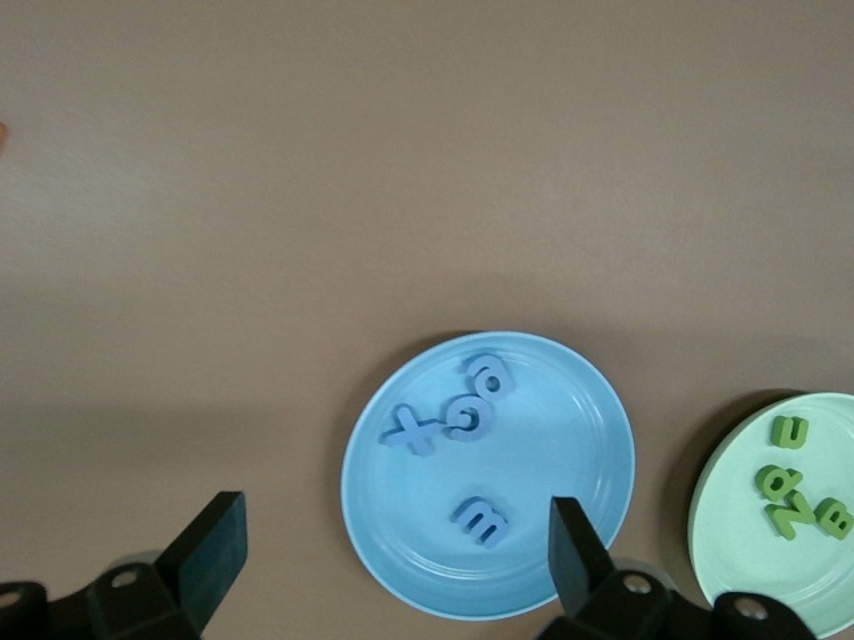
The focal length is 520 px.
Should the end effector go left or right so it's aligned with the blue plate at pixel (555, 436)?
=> Right, no doubt.
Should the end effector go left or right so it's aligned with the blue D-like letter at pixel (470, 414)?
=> Right, no doubt.
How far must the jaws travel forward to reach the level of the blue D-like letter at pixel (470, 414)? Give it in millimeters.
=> Approximately 182 mm.
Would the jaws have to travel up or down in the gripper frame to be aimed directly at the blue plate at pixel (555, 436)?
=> Move the gripper down.
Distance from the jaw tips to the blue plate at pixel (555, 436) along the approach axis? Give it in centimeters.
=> It's 19.4 cm.
